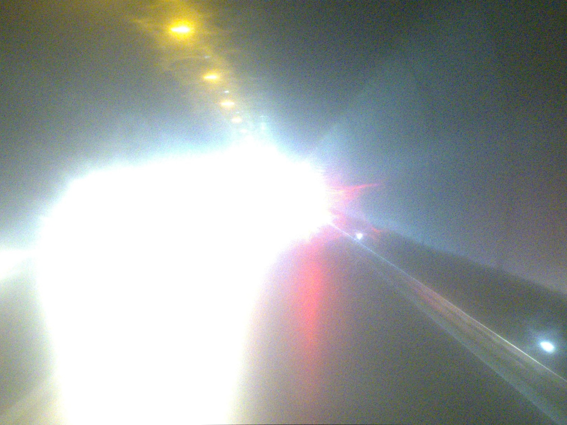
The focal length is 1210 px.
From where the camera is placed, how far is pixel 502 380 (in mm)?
9520

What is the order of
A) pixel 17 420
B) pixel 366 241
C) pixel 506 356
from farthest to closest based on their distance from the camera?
pixel 366 241 > pixel 506 356 > pixel 17 420

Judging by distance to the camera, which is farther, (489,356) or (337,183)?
(337,183)

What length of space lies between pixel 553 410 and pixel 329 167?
19.1 metres

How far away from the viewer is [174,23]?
25.8 metres

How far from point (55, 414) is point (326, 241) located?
19.4 m

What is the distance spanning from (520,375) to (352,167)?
17775 mm

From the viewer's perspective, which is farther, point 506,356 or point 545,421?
point 506,356

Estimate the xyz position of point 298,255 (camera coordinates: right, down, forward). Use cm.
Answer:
(35, 95, 2716)

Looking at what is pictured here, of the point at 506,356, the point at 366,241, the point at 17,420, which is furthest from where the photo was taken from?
the point at 366,241

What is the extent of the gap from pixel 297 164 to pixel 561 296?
13.4 meters

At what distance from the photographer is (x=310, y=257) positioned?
2719 cm

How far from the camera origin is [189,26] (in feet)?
84.6

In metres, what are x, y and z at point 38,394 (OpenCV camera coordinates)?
(-1.75, 1.29, 8.69)

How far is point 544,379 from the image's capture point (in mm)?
8869

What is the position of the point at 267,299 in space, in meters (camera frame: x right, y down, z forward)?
(-0.35, 1.95, 27.22)

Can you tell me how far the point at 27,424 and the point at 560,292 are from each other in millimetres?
8575

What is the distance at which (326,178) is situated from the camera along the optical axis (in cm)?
2728

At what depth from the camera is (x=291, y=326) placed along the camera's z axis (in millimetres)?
27081

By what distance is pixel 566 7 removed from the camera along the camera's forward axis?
47.9ft

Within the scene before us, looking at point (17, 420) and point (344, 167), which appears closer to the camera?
point (17, 420)

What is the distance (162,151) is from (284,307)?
5733mm

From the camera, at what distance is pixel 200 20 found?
2580cm
